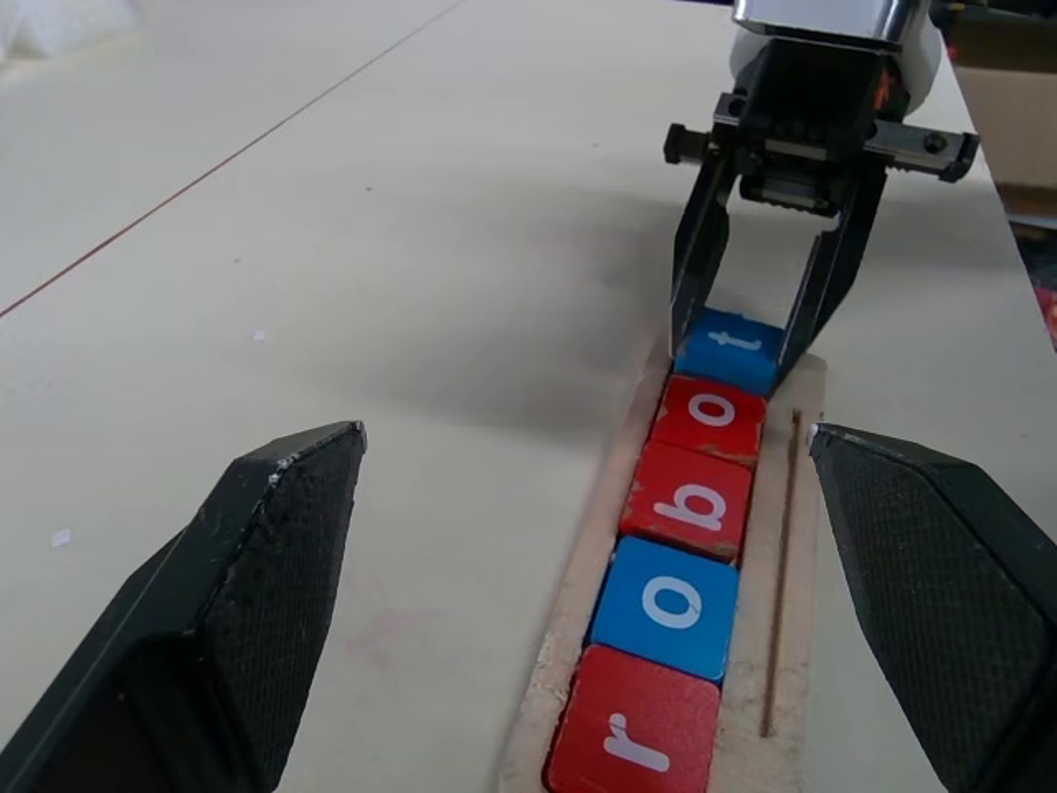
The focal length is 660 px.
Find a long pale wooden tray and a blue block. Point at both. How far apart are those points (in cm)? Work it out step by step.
Long pale wooden tray: at (757, 759), depth ~ 13.5 cm
Blue block: at (666, 610), depth ~ 15.5 cm
Difference in the image plane ~ 2.9 cm
Depth difference = 15.5 - 13.5 = 2.0 cm
Straight-line distance = sqrt(difference in the image plane**2 + depth difference**2) = sqrt(2.9**2 + 2.0**2) = 3.5 cm
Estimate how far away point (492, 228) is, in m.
0.306
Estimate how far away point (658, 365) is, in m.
0.229
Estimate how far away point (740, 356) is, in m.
0.211
